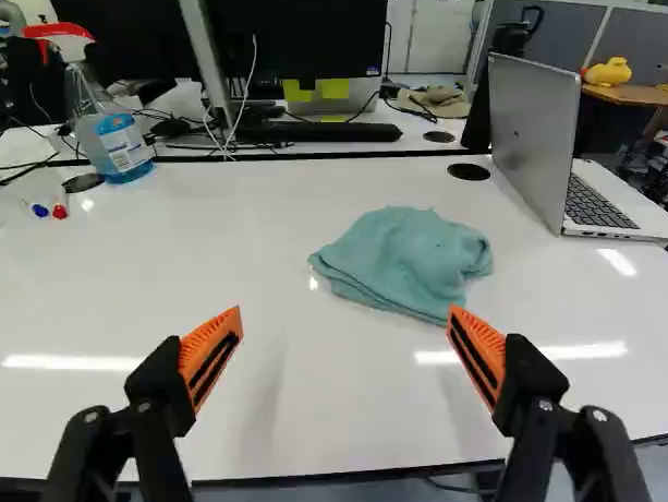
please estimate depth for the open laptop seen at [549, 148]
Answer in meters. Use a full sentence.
The z-distance from the camera to the open laptop seen at [549, 148] is 0.34 m.
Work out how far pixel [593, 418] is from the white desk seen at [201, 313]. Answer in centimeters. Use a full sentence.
The real-world distance between pixel [593, 418] and the white desk seen at [201, 313] is approximately 31 cm.
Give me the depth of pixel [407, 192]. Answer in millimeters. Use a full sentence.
Measured from the camera, pixel [407, 192] is 494 mm away.
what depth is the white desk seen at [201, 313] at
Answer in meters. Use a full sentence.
Along the camera's viewing axis, the white desk seen at [201, 313] is 0.29 m out.
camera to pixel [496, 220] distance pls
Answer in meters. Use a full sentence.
Pixel [496, 220] has a depth from the camera of 0.42 m.
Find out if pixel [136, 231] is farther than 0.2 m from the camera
Yes
